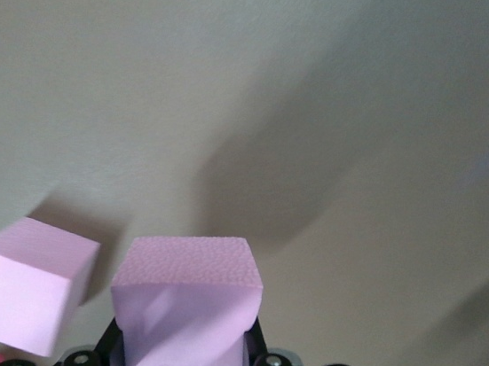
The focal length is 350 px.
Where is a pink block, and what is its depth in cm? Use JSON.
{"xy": [30, 269], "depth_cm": 20.7}
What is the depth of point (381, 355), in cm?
29.7
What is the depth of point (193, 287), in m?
0.136
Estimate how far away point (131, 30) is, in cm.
22.3
